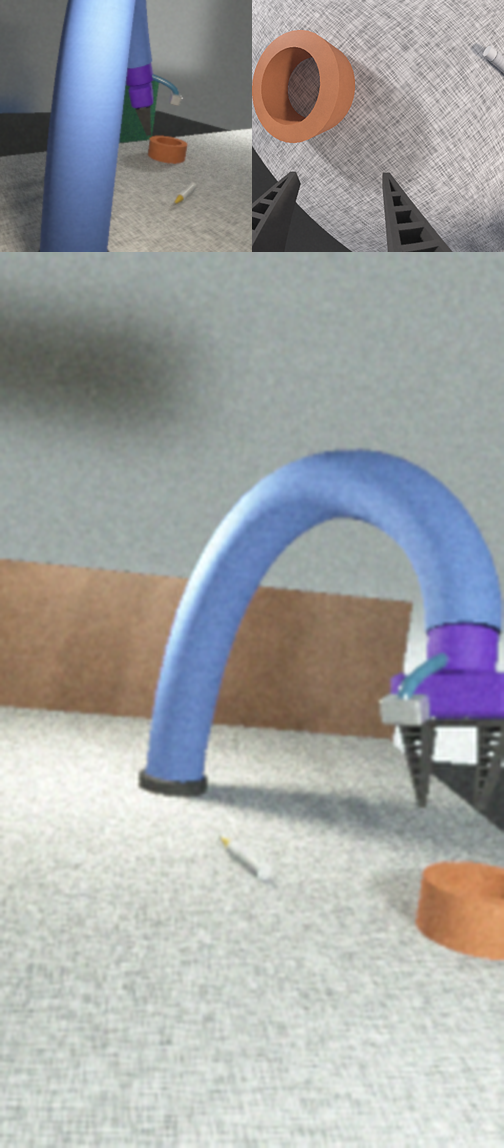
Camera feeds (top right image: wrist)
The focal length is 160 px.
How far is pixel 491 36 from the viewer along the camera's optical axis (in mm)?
137

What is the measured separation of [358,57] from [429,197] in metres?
0.188

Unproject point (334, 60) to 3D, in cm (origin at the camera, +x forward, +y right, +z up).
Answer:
(12.1, -3.6, 5.4)

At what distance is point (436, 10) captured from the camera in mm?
142

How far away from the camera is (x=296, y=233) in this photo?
51.52 inches

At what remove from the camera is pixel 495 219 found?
175 millimetres

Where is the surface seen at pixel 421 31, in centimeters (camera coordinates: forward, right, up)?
(15.0, 4.8, 10.3)

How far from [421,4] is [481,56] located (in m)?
0.091

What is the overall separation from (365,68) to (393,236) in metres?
0.156

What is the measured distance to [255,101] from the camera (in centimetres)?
13.9

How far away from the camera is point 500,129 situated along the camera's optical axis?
0.155 metres

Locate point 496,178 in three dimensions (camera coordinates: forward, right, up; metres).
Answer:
(0.165, 0.159, -0.070)

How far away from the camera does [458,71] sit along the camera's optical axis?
0.152 m

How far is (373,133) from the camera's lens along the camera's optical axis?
0.580ft

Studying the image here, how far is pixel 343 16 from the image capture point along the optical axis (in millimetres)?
157
